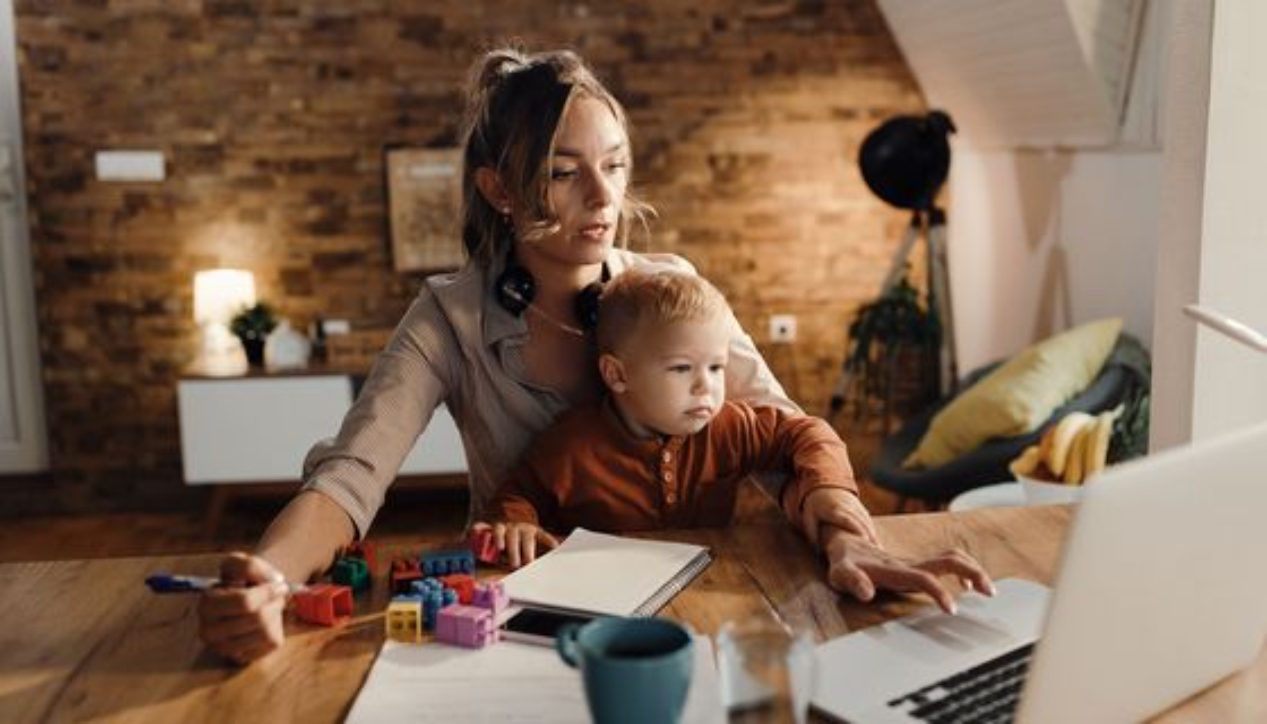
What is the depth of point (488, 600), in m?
1.158
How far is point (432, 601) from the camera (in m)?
1.164
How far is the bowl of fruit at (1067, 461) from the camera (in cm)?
267.0
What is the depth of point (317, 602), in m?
1.202
